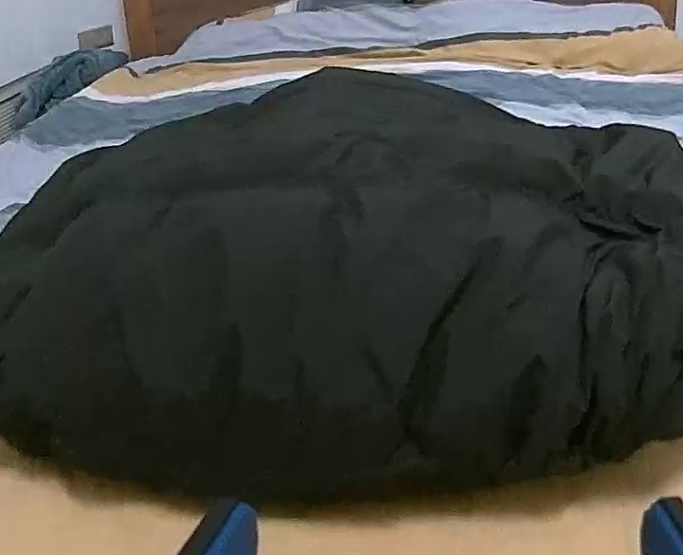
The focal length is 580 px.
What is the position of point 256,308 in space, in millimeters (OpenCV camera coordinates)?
(-41, 14, 278)

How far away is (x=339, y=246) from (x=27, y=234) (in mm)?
261

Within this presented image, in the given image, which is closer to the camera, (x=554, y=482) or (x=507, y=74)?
(x=554, y=482)

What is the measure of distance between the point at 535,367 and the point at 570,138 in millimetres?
197

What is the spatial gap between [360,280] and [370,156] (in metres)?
0.094

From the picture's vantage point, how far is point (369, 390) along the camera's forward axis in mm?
261

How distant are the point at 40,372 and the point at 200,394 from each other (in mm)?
110

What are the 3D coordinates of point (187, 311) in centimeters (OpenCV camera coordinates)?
(-7.8, 1.5, 28.6)

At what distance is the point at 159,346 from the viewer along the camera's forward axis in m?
0.286

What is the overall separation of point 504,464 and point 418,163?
172 mm

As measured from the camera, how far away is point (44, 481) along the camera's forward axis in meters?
0.329

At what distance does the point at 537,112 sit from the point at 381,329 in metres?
0.745

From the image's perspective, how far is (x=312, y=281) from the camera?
276 millimetres

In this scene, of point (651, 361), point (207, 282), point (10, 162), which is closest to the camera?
point (651, 361)

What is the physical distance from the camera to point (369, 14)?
4.678ft

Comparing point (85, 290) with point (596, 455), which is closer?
point (596, 455)

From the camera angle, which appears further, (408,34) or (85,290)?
(408,34)

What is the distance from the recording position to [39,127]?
1.184 metres

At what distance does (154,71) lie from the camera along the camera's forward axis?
4.755 feet

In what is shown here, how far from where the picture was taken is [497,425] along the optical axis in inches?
9.98

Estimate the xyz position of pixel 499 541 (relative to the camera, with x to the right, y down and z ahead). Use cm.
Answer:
(7.4, 12.8, 25.7)

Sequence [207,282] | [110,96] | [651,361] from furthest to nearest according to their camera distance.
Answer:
1. [110,96]
2. [207,282]
3. [651,361]

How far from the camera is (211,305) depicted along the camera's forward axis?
0.931 feet
